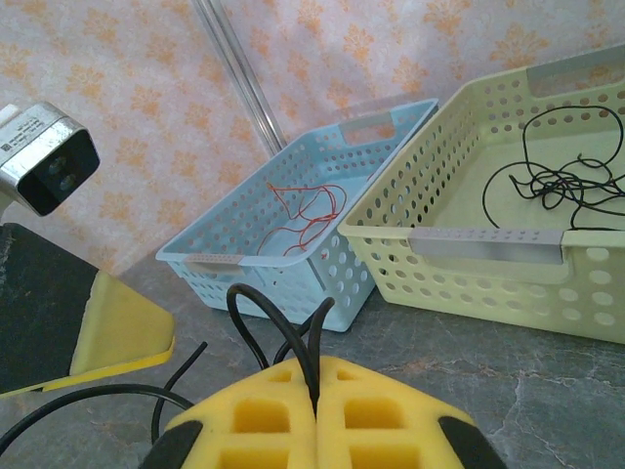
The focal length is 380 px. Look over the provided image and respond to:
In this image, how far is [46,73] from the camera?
1.855ft

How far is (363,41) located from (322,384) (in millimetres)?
554

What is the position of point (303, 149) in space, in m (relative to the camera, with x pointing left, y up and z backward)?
(0.019, 0.118, -0.547)

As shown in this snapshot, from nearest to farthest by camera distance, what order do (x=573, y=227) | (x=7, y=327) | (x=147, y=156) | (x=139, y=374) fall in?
1. (x=7, y=327)
2. (x=573, y=227)
3. (x=139, y=374)
4. (x=147, y=156)

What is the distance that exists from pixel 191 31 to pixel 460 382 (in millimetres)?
723

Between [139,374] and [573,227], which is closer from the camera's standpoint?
[573,227]

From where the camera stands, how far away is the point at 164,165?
689 mm

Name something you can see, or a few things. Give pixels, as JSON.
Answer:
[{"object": "cable", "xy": [276, 320]}]

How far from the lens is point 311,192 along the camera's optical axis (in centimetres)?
55.2

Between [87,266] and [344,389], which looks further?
[87,266]

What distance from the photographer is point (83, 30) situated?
0.589 meters

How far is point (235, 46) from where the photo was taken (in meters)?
0.722

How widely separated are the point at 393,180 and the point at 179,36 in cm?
56.1

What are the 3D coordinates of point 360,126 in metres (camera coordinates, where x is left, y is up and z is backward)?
(-0.058, 0.136, -0.497)

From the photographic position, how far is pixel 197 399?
1.010 ft

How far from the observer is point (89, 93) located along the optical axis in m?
0.602

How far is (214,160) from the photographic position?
2.454 feet

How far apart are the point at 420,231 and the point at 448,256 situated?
0.071 ft
